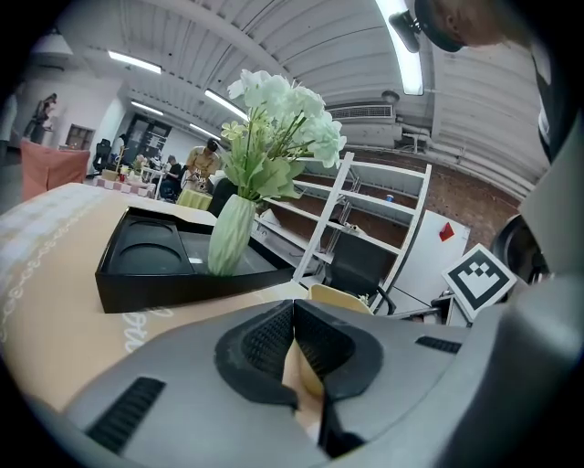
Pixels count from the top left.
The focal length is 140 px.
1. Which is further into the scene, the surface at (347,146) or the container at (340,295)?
The surface at (347,146), it's more distant.
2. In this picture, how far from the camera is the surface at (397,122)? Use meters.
It's 1.345 meters away.
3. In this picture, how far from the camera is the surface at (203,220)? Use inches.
Roughly 17.5 inches.
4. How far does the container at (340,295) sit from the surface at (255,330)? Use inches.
Estimated: 7.9 inches.
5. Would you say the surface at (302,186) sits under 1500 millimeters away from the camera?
no
